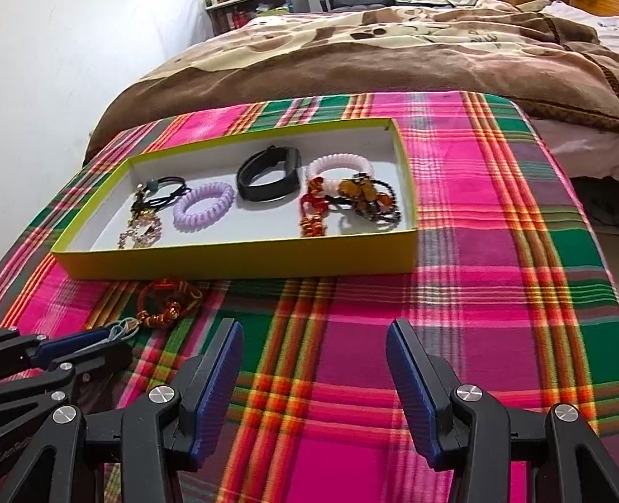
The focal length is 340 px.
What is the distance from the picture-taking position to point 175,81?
813 millimetres

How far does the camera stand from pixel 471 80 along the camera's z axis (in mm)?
616

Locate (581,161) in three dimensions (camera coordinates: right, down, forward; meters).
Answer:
(0.619, -0.199, 0.580)

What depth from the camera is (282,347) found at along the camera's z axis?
0.575ft

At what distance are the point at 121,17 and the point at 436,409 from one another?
87.48 inches

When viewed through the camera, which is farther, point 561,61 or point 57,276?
point 561,61

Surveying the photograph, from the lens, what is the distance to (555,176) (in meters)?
0.232

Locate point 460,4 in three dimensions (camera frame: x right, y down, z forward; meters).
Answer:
(1.071, -1.743, 1.803)

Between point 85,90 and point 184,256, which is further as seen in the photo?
point 85,90

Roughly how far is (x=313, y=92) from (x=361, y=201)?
1.865ft

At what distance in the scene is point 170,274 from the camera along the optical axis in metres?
0.219

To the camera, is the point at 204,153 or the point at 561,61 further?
the point at 561,61

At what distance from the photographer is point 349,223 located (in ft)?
0.763

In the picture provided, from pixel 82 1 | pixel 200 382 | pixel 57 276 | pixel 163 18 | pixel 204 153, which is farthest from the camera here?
pixel 163 18

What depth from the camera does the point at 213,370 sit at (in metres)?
0.091

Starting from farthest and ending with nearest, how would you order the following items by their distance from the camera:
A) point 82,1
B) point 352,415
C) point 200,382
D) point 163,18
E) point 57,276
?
point 163,18, point 82,1, point 57,276, point 352,415, point 200,382

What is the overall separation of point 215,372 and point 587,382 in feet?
0.557

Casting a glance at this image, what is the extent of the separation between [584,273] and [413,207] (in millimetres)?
121

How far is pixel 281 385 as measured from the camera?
0.160 metres

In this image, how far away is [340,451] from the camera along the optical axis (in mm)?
132

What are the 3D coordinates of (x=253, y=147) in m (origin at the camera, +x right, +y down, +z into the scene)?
(-0.052, -0.097, 0.309)

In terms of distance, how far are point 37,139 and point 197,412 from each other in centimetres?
166.8

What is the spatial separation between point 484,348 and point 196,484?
0.503 feet
